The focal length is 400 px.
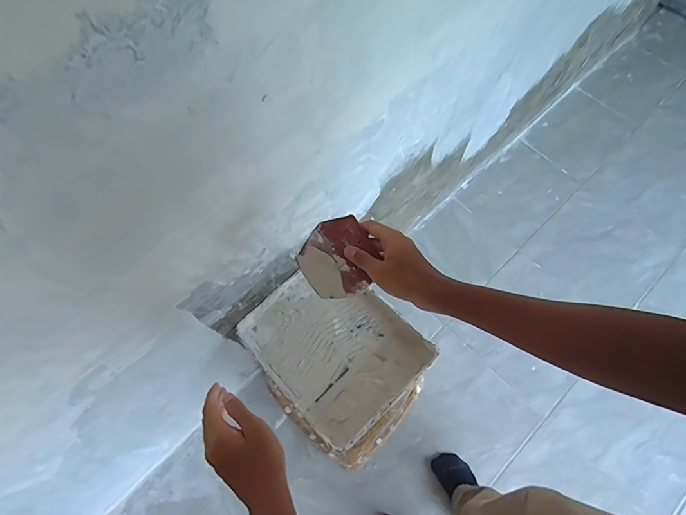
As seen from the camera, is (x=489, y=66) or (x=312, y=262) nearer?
(x=312, y=262)

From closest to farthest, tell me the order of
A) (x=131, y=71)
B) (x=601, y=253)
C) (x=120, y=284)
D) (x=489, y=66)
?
(x=131, y=71) < (x=120, y=284) < (x=489, y=66) < (x=601, y=253)

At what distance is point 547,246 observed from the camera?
1.416 metres

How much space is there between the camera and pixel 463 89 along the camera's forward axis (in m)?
0.872

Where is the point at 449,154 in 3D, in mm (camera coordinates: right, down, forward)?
(293, -284, 1112)

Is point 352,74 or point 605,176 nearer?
point 352,74

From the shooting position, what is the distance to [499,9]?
0.719 metres

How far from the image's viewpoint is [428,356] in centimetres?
82.9

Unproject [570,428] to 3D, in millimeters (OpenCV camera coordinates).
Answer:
(666, 500, 1182)

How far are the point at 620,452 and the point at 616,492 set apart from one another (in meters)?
0.108

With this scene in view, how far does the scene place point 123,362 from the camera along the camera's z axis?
2.133ft

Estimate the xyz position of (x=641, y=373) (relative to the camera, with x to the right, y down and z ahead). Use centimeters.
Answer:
(26.3, 10.2, 35.6)

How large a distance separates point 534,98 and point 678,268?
754 millimetres

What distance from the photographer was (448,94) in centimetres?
83.7

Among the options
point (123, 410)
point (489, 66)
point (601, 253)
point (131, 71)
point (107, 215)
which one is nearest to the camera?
point (131, 71)

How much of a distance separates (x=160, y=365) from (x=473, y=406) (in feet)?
2.989

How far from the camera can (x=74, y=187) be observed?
0.363m

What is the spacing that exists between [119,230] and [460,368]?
108.5cm

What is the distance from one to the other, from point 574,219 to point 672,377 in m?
1.266

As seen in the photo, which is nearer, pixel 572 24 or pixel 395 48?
pixel 395 48

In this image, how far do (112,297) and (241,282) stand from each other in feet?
0.881

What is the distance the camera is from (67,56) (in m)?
0.283

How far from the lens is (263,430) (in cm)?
44.1
